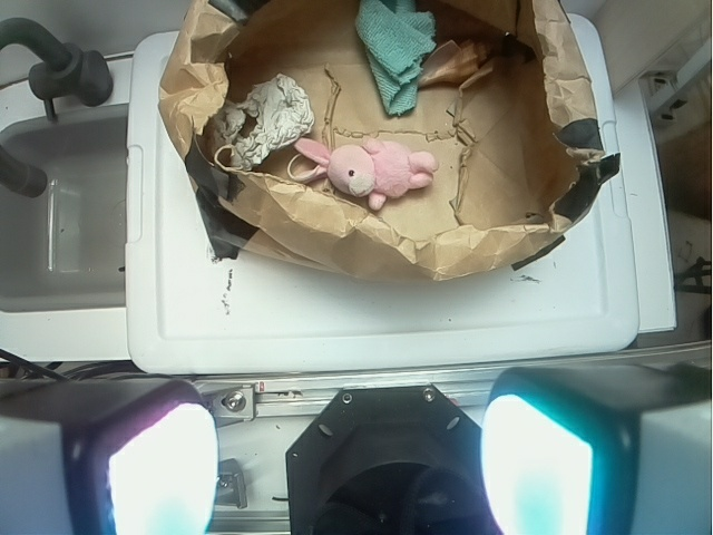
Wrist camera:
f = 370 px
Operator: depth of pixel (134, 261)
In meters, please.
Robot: Somewhere near 0.308 meters.
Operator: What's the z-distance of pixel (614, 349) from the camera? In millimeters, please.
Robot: The camera is 292 millimeters from pixel (614, 349).
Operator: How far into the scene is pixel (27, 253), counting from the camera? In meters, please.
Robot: The depth is 0.332 meters.
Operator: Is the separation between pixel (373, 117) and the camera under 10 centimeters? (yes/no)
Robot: no
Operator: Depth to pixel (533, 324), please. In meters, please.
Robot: Depth: 0.294 meters.
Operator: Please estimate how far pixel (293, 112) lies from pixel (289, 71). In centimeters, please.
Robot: Somewhere around 5.5 centimeters.
